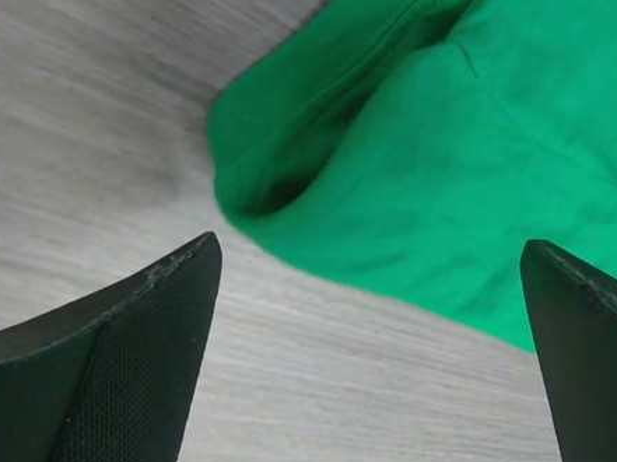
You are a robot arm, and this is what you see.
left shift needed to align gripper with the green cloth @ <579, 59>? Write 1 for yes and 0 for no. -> 0
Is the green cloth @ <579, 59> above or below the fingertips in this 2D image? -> above
